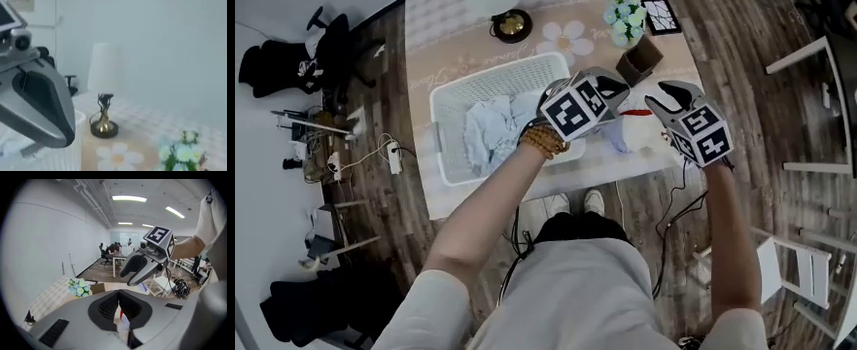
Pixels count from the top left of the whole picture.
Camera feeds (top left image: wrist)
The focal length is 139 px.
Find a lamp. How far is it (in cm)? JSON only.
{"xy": [103, 70], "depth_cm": 48.8}
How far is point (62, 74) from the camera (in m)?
2.518
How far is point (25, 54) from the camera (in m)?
0.144
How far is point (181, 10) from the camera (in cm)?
117.0
